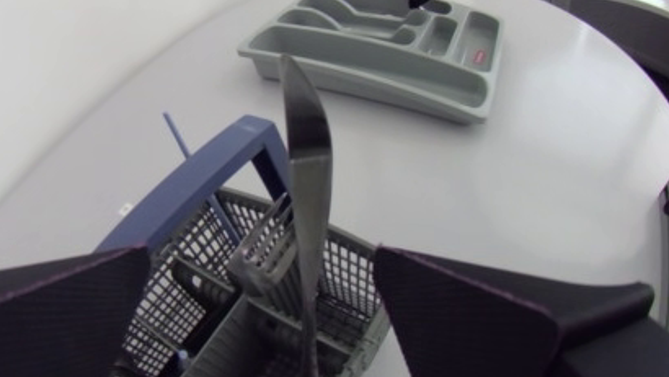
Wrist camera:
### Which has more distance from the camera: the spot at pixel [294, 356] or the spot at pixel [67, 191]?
spot at pixel [67, 191]

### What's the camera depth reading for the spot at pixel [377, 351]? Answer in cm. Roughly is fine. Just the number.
28

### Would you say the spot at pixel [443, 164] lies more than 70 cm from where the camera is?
No.

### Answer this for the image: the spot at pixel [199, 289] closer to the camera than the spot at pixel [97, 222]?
Yes.

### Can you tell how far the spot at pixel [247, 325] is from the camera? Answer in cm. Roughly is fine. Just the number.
21

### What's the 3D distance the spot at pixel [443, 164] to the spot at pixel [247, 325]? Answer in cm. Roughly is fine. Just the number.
28

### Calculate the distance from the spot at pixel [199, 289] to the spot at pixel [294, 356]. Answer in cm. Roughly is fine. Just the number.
9

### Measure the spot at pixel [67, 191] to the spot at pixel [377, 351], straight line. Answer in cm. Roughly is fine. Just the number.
46

